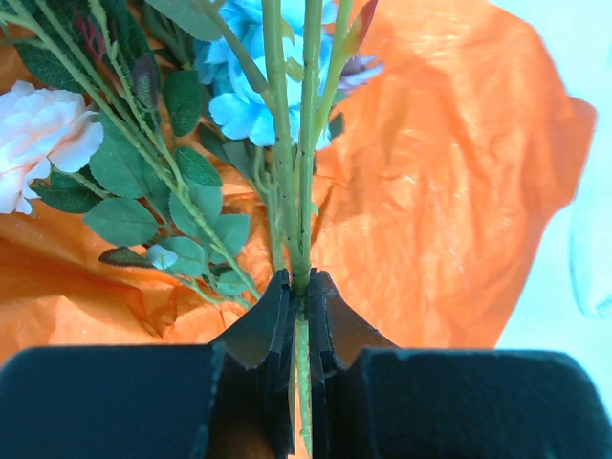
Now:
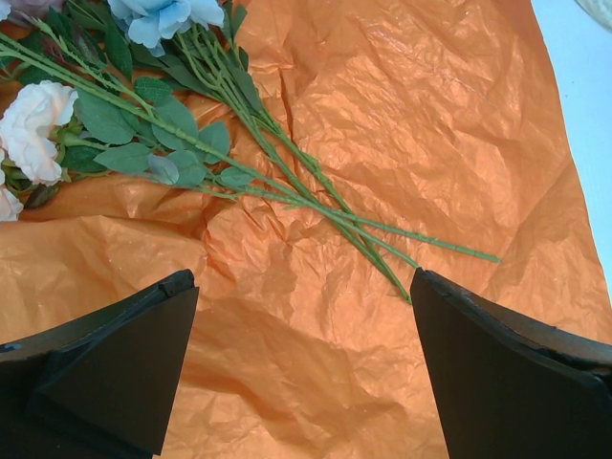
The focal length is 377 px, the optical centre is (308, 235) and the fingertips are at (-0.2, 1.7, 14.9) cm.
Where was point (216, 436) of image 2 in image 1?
out of view
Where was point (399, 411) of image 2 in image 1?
out of view
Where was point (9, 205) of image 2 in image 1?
out of view
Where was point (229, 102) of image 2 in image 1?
[268, 205]
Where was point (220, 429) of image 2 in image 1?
out of view
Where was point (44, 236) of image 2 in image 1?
out of view
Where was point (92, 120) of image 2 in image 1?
[101, 155]
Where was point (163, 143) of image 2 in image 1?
[174, 221]
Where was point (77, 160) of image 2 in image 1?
[56, 189]
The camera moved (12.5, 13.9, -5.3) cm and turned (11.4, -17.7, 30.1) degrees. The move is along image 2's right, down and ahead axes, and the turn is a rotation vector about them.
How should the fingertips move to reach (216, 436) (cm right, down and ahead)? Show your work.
In image 1: out of view, so can't triangulate
Depth by eye ~ 26.9 cm
Right of the camera ~ -6.6 cm
Down from the camera ~ 14.5 cm
From the fingertips = (right, down, depth) - fingertips = (-6.6, 14.5, 26.9) - (-0.2, 1.7, 14.9) = (-6.4, 12.8, 12.0) cm
Would closing now pinch that exact spot? no
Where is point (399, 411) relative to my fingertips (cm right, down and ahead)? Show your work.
In image 1: out of view, so can't triangulate
Depth by eye ~ 33.5 cm
Right of the camera ~ 8.2 cm
Down from the camera ~ 15.8 cm
From the fingertips = (right, down, depth) - fingertips = (8.2, 15.8, 33.5) - (-0.2, 1.7, 14.9) = (8.4, 14.1, 18.6) cm
Would closing now pinch that exact spot? no
